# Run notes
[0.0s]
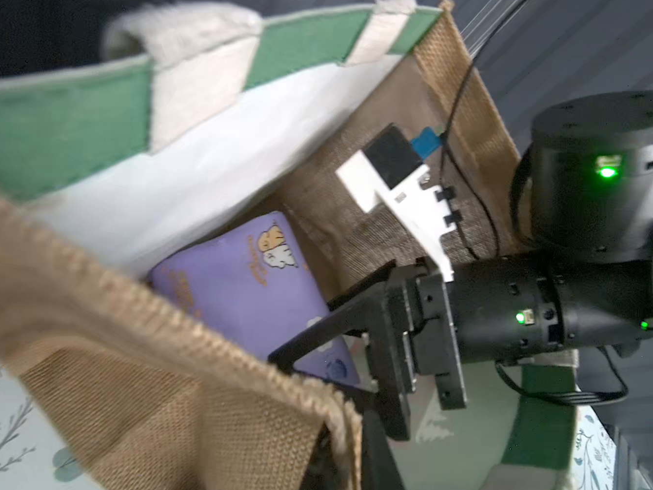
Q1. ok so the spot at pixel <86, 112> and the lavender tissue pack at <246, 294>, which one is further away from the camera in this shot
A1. The lavender tissue pack at <246, 294>.

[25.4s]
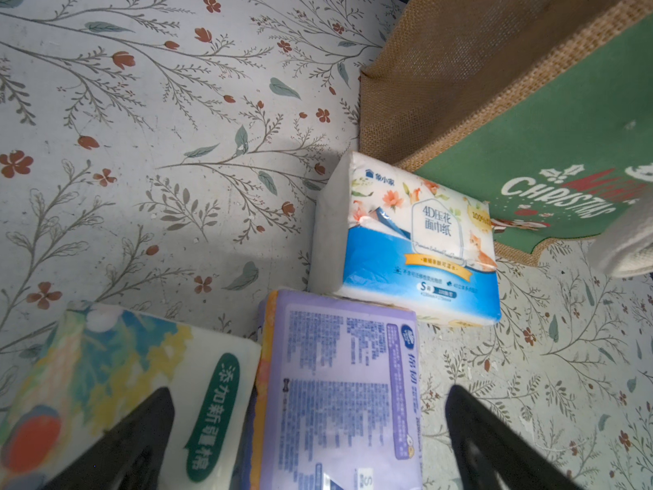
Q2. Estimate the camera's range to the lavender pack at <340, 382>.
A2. 14 centimetres.

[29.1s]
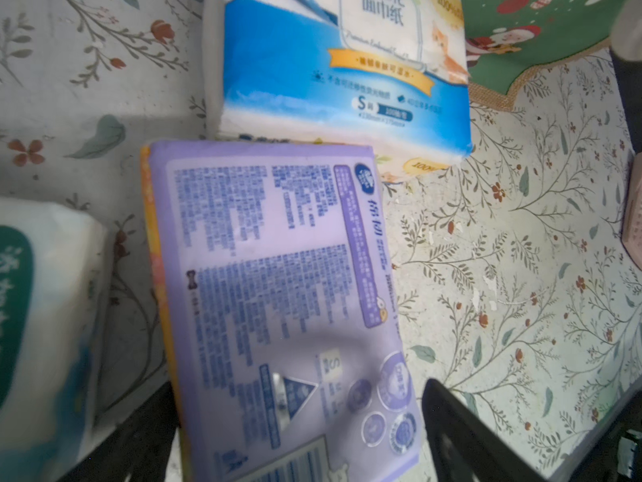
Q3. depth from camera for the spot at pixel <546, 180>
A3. 32 centimetres.

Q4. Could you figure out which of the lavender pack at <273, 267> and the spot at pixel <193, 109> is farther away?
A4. The spot at pixel <193, 109>.

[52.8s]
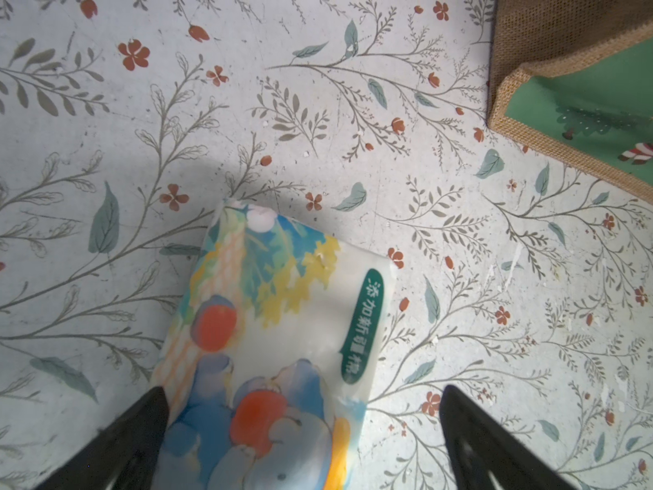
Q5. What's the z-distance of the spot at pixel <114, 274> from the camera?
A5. 13 centimetres.

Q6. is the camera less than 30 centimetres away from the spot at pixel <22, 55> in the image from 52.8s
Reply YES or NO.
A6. YES.

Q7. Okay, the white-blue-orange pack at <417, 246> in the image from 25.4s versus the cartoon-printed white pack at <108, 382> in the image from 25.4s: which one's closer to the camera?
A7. The cartoon-printed white pack.

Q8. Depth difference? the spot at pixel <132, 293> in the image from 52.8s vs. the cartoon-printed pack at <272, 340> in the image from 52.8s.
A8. 3 centimetres.

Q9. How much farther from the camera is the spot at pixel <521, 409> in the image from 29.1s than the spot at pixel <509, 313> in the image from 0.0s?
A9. 10 centimetres.

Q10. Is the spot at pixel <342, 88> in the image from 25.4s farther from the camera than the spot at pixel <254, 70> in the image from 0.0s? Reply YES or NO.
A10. YES.

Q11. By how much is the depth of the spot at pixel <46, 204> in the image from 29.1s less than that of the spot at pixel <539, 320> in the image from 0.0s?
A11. 8 centimetres.

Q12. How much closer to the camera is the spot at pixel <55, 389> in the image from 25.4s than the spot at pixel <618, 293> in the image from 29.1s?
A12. 28 centimetres.

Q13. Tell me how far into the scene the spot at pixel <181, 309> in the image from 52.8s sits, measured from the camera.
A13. 10 centimetres.

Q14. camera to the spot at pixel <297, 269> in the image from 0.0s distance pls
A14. 24 centimetres.

